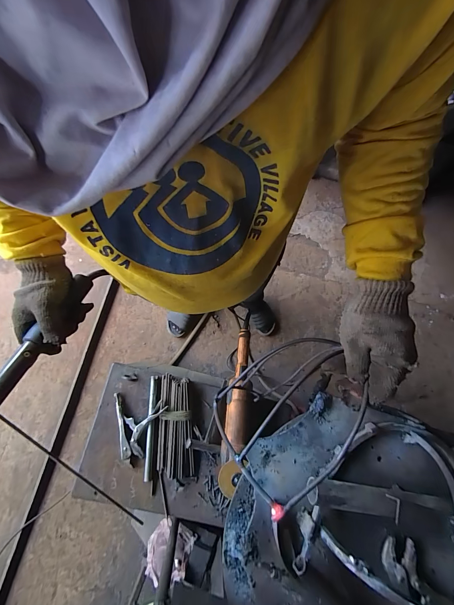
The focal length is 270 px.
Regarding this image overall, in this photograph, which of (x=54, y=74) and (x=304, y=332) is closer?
(x=54, y=74)

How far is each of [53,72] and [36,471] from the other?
1.435 m

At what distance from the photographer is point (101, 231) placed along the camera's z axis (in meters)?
0.247

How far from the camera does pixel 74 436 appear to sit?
1135mm

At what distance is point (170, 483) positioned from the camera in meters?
0.670

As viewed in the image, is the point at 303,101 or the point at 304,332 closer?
the point at 303,101

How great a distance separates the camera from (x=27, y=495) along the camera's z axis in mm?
1075

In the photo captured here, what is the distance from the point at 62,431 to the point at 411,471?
3.983 feet

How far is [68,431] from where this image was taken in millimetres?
1132

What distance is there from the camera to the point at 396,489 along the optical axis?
1.340 feet

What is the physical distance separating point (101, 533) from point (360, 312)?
1350 mm

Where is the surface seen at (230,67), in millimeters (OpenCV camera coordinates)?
(1, -103, 119)

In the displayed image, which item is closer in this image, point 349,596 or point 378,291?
point 378,291

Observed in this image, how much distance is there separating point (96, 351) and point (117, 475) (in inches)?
25.90

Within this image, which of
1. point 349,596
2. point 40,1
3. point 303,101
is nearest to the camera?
point 40,1

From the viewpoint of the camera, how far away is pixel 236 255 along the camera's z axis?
0.922ft

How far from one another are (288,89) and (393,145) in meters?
0.189

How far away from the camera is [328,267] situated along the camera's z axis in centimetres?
136.9

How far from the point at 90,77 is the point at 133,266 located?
158 millimetres

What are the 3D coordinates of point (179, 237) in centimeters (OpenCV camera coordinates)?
(-4.5, -6.2, 25.7)

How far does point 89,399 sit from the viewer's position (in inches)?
46.31

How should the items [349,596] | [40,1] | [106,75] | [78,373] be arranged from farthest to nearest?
[78,373]
[349,596]
[106,75]
[40,1]

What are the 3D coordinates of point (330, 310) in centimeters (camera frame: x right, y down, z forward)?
(50.3, 3.8, 132.3)
